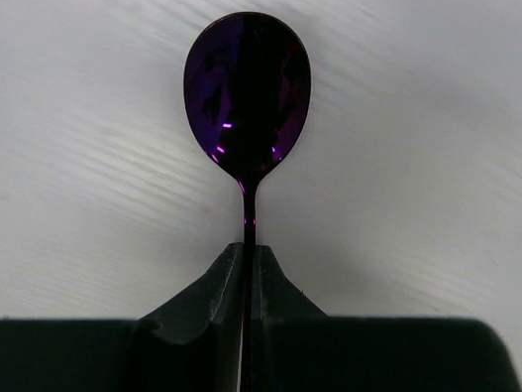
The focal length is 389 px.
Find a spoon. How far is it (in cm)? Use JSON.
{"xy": [247, 94], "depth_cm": 11.4}
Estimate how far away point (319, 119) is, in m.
0.134
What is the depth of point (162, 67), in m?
0.128
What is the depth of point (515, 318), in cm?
16.3
